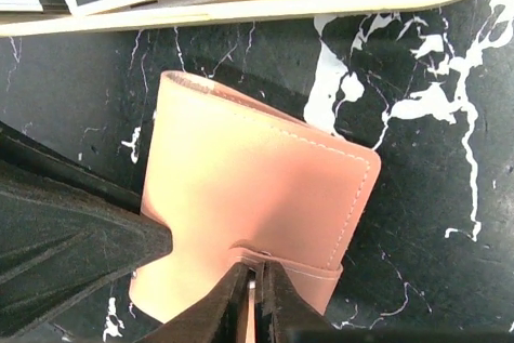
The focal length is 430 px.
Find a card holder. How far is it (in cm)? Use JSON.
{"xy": [249, 184], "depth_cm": 14.4}
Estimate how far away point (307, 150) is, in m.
0.13
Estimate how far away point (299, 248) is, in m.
0.15
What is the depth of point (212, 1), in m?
0.12
